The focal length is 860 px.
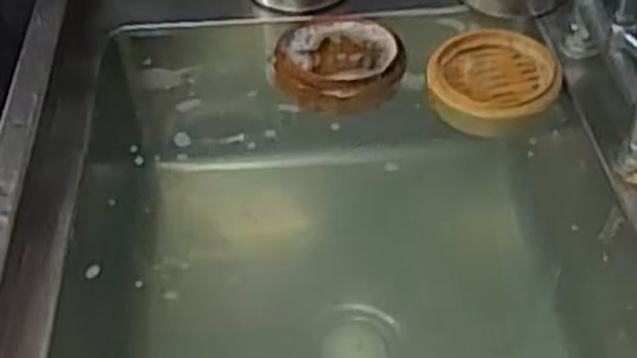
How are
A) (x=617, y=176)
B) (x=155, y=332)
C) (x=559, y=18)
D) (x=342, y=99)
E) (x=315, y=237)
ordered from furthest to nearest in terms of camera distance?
(x=155, y=332)
(x=315, y=237)
(x=559, y=18)
(x=342, y=99)
(x=617, y=176)

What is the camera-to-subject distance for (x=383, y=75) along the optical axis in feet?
3.12

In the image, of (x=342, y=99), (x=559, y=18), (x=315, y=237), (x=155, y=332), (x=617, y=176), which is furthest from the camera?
(x=155, y=332)

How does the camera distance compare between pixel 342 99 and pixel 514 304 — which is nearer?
pixel 342 99

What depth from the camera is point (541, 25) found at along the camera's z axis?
105.1 cm

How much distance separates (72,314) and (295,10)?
1.829 feet

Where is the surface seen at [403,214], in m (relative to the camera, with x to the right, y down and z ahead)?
(0.109, 0.045, 1.089)

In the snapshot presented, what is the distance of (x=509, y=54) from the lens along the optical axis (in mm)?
1002

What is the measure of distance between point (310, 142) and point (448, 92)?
20.9 centimetres

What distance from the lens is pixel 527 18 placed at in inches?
41.04

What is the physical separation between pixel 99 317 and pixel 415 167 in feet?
1.74

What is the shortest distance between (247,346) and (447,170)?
0.47 metres

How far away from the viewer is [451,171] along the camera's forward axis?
1059mm

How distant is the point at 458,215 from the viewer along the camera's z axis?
1061 mm

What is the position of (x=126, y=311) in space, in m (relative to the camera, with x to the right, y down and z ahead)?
(-0.276, 0.191, 1.251)

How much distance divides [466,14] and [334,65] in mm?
182

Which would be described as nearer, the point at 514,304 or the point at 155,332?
the point at 514,304

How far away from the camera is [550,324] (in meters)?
1.07

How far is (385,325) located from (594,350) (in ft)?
0.99

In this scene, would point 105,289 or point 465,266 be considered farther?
point 105,289

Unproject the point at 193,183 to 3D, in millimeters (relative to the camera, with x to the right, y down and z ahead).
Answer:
(-155, 6, 1078)

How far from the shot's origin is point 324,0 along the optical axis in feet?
3.53

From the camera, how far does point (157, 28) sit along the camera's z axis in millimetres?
1077
